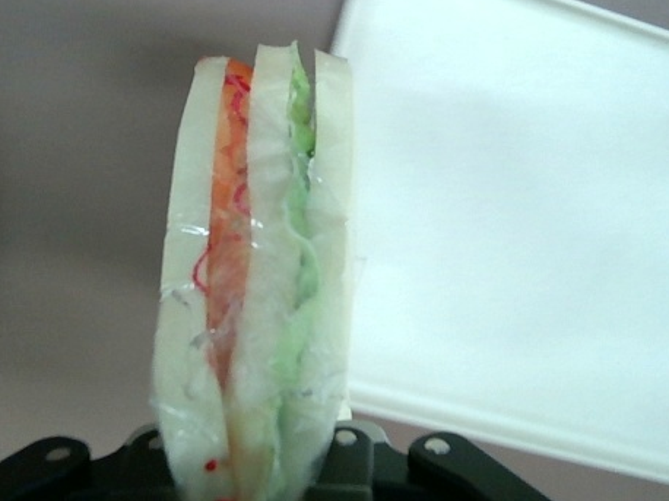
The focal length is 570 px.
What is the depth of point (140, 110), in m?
0.307
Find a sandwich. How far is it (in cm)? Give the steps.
Pixel: (259, 307)
Edges: (161, 280), (349, 287)
Apparent size = sqrt((349 - 161)^2 + (287 - 280)^2) = 188 px
Real size ≈ 3.8 cm
Depth = focal length * real size / apparent size = 570 * 3.8 / 188 = 11.5 cm
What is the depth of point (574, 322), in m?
0.348
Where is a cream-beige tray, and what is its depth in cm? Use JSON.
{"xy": [574, 231], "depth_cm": 32.9}
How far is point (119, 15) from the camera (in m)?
0.291
